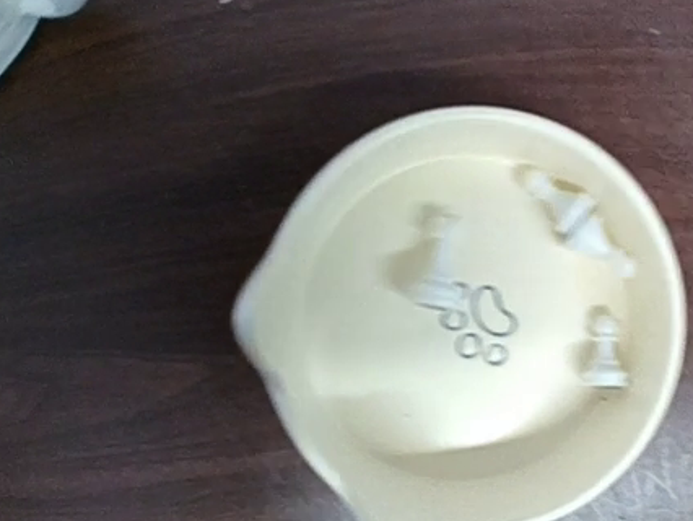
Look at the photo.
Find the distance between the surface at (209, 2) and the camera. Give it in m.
approximately 0.193 meters
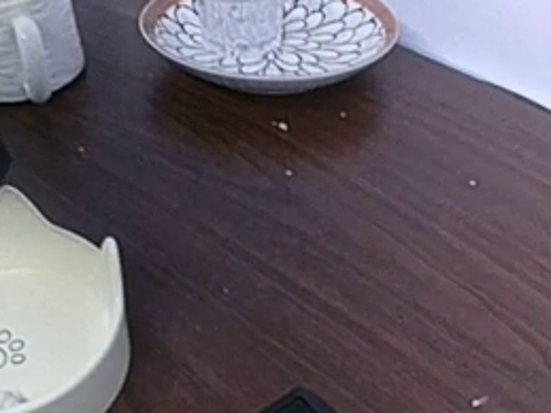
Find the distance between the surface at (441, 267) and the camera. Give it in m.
approximately 0.412 meters
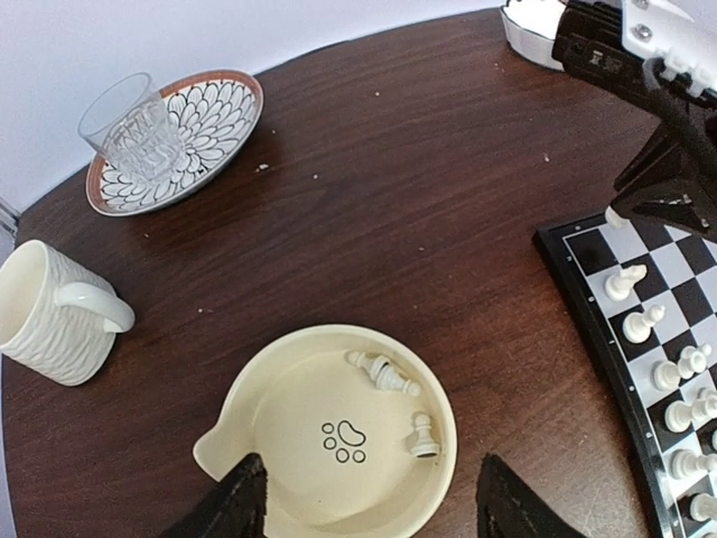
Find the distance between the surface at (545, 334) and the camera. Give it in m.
approximately 0.226 meters
